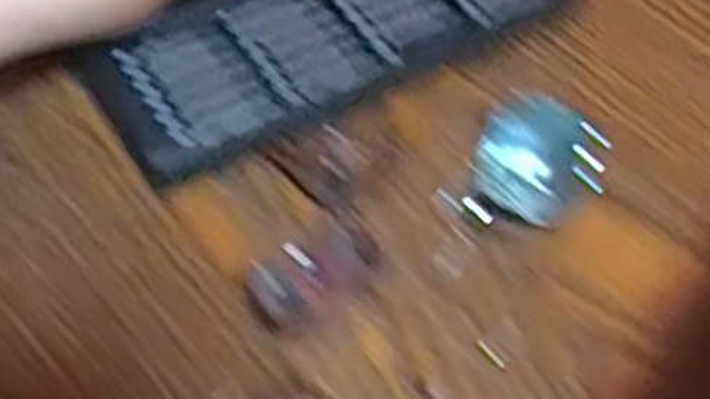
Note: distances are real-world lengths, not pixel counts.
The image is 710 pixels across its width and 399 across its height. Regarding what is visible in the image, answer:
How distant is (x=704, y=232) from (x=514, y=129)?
0.062m

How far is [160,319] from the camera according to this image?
0.295 m

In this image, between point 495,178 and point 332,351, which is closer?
point 332,351

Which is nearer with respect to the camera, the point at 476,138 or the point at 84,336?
the point at 84,336

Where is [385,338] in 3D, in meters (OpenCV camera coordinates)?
(0.008, 0.036, 0.293)

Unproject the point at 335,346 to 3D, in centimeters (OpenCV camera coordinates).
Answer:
(-0.5, 3.8, 28.8)

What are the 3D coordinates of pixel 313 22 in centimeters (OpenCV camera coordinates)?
(-1.3, -5.4, 33.6)

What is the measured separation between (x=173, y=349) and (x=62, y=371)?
0.096ft

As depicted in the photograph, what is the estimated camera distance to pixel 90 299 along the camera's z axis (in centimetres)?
29.7

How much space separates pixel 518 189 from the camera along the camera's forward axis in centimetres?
32.5

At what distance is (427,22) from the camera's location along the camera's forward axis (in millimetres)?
345

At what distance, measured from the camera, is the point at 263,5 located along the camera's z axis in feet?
1.112

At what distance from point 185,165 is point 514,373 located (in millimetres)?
106

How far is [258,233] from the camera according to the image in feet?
0.999

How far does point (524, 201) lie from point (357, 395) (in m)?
0.080

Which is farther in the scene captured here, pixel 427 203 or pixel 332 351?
pixel 427 203

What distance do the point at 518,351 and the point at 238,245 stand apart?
3.16 inches

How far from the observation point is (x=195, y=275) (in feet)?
0.983

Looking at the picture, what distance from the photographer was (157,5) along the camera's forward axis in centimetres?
32.0

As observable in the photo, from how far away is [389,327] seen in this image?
0.968 feet

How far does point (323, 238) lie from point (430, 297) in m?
0.033
